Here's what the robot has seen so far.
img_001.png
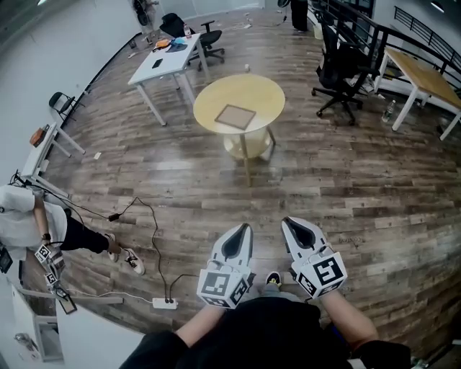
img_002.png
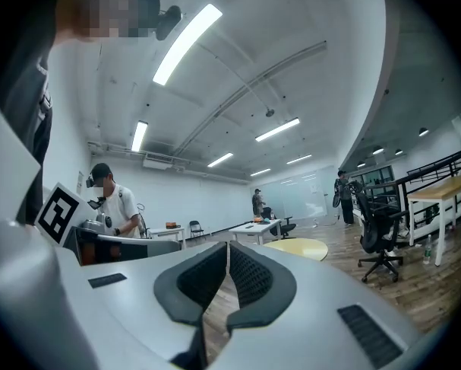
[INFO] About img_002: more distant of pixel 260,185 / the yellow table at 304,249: pixel 260,185
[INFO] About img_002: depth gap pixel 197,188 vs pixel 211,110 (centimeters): 272
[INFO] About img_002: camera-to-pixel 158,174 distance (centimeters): 417
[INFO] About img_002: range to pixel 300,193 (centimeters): 578
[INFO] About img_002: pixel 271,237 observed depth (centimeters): 347
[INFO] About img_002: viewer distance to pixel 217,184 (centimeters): 630
